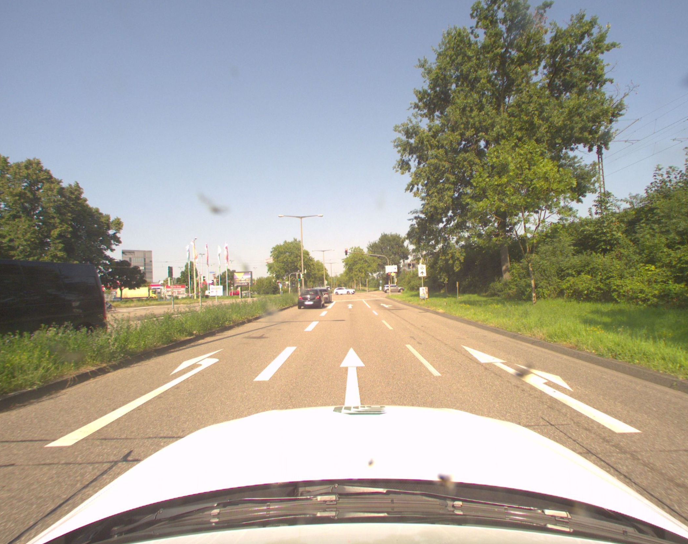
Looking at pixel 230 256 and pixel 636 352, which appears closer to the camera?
pixel 636 352

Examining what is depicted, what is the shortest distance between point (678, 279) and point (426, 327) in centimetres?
895

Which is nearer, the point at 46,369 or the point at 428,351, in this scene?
the point at 46,369

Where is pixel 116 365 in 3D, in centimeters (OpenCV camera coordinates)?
(-435, 177, 622)

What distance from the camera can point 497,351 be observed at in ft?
23.3

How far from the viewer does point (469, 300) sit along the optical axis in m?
21.7

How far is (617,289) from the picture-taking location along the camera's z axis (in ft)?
40.4

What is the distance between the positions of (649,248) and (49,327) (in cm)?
1960

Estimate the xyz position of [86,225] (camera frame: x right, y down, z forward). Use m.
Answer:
(-42.46, -7.56, 54.69)

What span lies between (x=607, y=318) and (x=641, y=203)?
407 inches

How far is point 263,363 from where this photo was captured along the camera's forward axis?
6571mm

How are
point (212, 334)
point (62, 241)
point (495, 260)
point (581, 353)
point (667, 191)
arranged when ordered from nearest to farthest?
point (581, 353) → point (212, 334) → point (667, 191) → point (495, 260) → point (62, 241)

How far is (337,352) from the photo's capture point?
24.7ft

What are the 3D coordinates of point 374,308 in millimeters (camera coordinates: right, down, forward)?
(2287, 2615, 22955)

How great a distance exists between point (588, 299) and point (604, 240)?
498 centimetres

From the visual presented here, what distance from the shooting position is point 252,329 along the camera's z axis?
1208 cm

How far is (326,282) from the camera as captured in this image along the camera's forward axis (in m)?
77.5

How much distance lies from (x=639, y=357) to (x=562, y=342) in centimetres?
184

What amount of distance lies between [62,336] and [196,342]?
3.53 meters

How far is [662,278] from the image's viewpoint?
11.1 metres

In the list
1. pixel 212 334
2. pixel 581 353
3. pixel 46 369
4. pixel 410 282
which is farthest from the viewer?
pixel 410 282

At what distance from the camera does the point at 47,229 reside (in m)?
48.3

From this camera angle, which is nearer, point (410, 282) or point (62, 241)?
point (410, 282)
